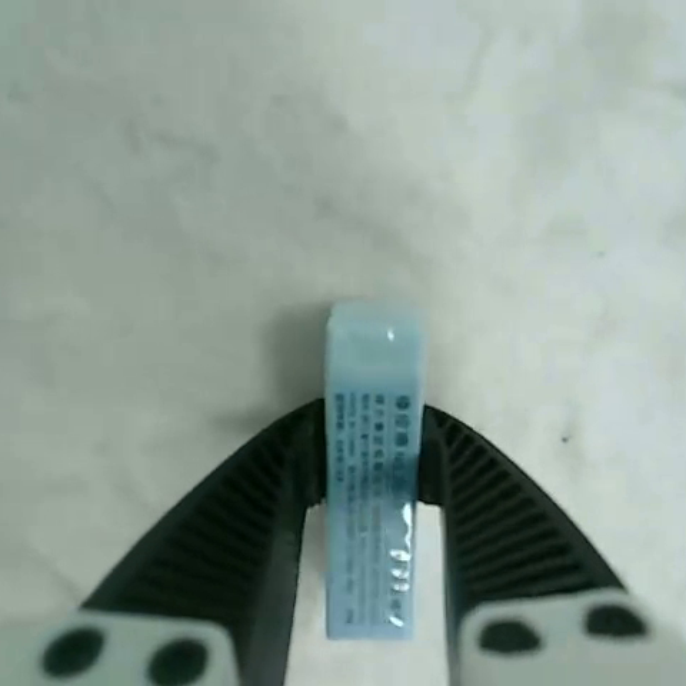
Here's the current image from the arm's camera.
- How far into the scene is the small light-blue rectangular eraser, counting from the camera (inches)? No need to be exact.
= 4
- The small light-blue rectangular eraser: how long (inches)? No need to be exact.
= 3
